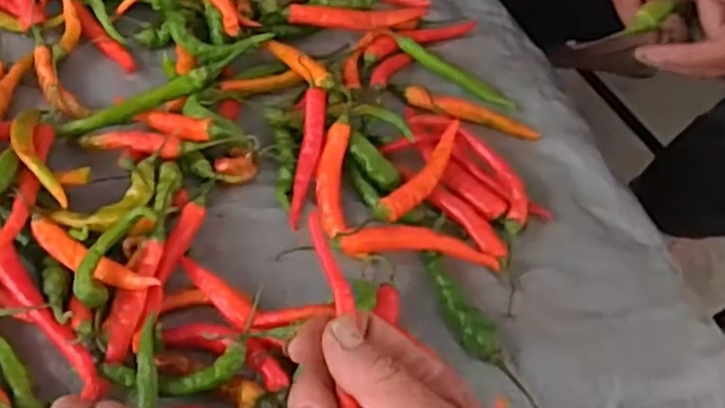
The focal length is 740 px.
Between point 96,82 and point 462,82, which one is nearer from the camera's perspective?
point 96,82

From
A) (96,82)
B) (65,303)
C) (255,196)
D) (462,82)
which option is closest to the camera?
(65,303)

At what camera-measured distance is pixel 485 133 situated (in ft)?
1.92

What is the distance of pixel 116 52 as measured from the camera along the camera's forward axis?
1.842 feet

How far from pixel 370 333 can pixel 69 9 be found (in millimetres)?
394

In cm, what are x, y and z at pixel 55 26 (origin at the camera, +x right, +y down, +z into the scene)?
(-24.8, -14.3, 56.4)

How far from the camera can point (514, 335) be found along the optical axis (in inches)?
18.48

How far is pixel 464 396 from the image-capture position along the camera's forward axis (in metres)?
0.31

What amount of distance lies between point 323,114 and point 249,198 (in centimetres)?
7.8

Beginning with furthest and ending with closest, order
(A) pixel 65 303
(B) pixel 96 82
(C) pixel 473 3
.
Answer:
(C) pixel 473 3, (B) pixel 96 82, (A) pixel 65 303

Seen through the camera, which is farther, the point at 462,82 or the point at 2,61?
the point at 462,82

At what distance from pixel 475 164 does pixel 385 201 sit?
3.39 inches

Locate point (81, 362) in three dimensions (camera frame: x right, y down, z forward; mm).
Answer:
(-148, 83, 381)

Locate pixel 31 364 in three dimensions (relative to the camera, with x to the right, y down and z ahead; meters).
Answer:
(-0.183, 0.089, 0.398)

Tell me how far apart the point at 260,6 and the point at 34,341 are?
0.33 m

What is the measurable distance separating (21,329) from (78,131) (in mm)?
147

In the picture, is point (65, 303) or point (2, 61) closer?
point (65, 303)

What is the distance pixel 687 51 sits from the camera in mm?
516

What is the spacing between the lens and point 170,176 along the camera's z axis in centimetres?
46.7

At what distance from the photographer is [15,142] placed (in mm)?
437

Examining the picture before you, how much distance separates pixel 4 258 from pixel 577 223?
375mm

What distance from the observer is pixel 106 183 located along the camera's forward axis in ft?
1.57

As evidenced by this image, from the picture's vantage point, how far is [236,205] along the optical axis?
1.612ft
